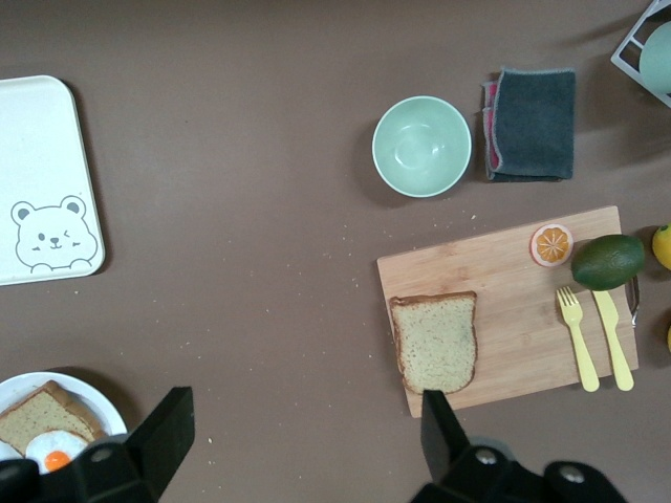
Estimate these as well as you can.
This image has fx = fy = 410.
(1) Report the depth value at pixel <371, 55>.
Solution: Around 52.7 centimeters
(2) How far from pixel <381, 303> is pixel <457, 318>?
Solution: Around 10.5 centimeters
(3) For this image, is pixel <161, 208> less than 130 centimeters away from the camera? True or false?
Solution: True
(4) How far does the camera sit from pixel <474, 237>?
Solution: Around 55.0 centimeters
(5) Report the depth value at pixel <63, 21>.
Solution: Around 52.6 centimeters
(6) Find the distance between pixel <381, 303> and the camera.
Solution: Around 57.4 centimeters
